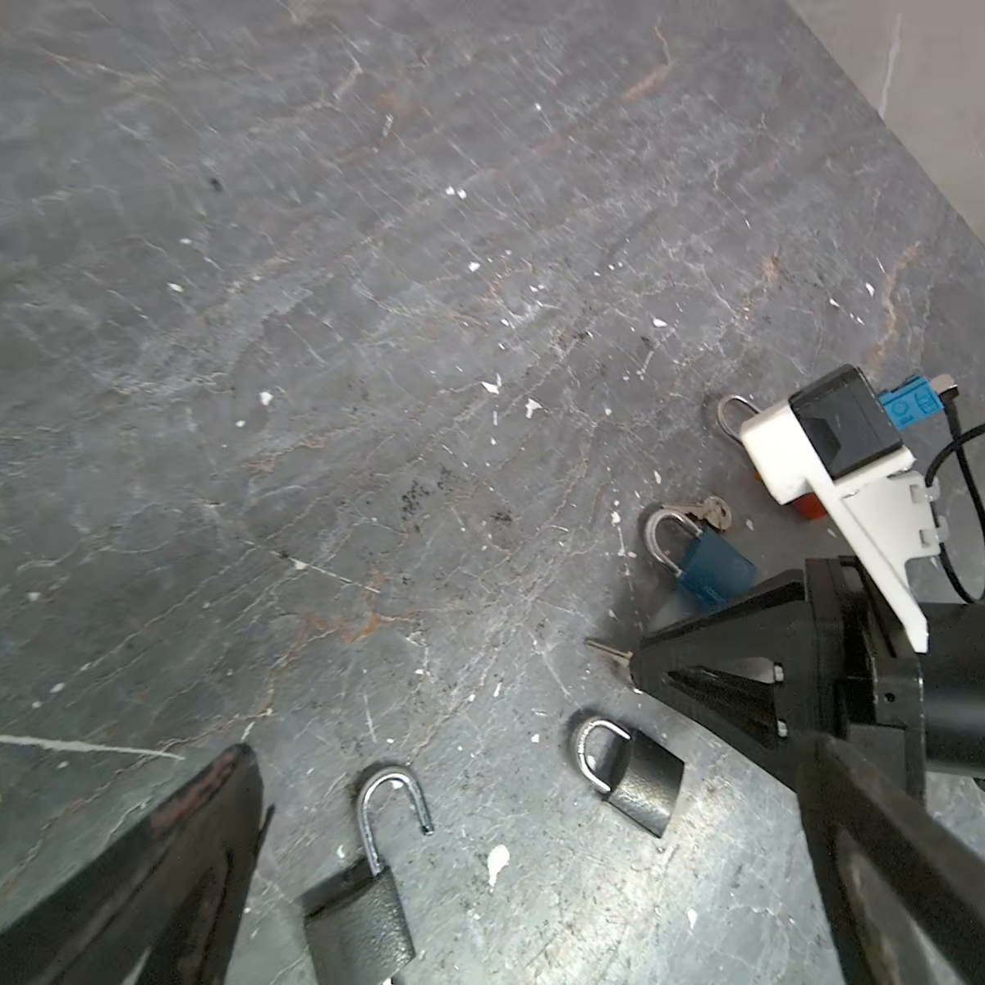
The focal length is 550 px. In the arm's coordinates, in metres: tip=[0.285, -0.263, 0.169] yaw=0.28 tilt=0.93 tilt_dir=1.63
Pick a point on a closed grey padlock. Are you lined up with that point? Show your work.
Closed grey padlock: pixel (637, 785)
Spot straight below the gripper: (427, 762)
Offset right in the picture ≈ 0.089 m
Offset up in the picture ≈ -0.010 m
Picture right, in the arm's axes = (cos(yaw), sin(yaw)) = (cos(0.28), sin(0.28)) = (0.961, 0.276)
Picture up, in the arm's axes = (-sin(yaw), cos(yaw)) = (-0.276, 0.961)
Move = offset right × picture right + offset up × picture up = 0.089 × (0.961, 0.276) + (-0.010) × (-0.276, 0.961) = (0.088, 0.015) m
Goal = tip + move = (0.285, -0.263) + (0.088, 0.015) = (0.373, -0.248) m
Length of the move = √(0.088² + 0.015²) = 0.089 m
Lined up (within 0.02 m)? 0.089 ≥ 0.02, so no
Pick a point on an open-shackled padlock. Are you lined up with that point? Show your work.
Open-shackled padlock: pixel (359, 908)
Spot straight below the gripper: (427, 762)
Offset right in the picture ≈ -0.023 m
Offset up in the picture ≈ -0.042 m
Picture right, in the arm's axes = (cos(yaw), sin(yaw)) = (cos(0.28), sin(0.28)) = (0.961, 0.276)
Picture up, in the arm's axes = (-sin(yaw), cos(yaw)) = (-0.276, 0.961)
Move = offset right × picture right + offset up × picture up = -0.023 × (0.961, 0.276) + (-0.042) × (-0.276, 0.961) = (-0.011, -0.047) m
Goal = tip + move = (0.285, -0.263) + (-0.011, -0.047) = (0.274, -0.310) m
Length of the move = √((-0.011)² + (-0.047)²) = 0.048 m
Lined up (within 0.02 m)? 0.048 ≥ 0.02, so no
